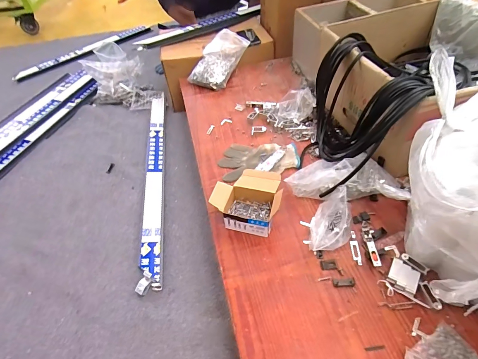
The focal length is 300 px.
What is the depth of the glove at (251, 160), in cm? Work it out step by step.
Edge pixels: (217, 165), (296, 151)
Actual size ≈ 23.1 cm
Size in pixels = sqrt((296 - 217)^2 + (165 - 151)^2) = 80 px
Depth = focal length * actual size / size in pixels = 300 * 23.1 / 80 = 86.6 cm
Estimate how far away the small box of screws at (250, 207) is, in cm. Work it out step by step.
Edge pixels: (208, 202), (281, 202)
Actual size ≈ 18.1 cm
Size in pixels = 281 - 208 = 73 px
Depth = focal length * actual size / size in pixels = 300 * 18.1 / 73 = 74.4 cm
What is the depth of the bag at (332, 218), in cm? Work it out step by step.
Edge pixels: (337, 188), (335, 249)
Actual size ≈ 13.7 cm
Size in pixels = sqrt((337 - 335)^2 + (249 - 188)^2) = 61 px
Depth = focal length * actual size / size in pixels = 300 * 13.7 / 61 = 67.4 cm
